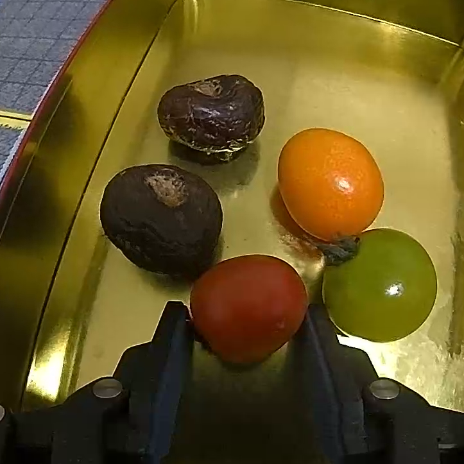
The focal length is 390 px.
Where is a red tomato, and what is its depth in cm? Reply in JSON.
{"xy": [248, 307], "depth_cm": 10.2}
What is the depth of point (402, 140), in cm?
16.2
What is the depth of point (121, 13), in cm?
13.7
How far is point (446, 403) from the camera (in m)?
0.119
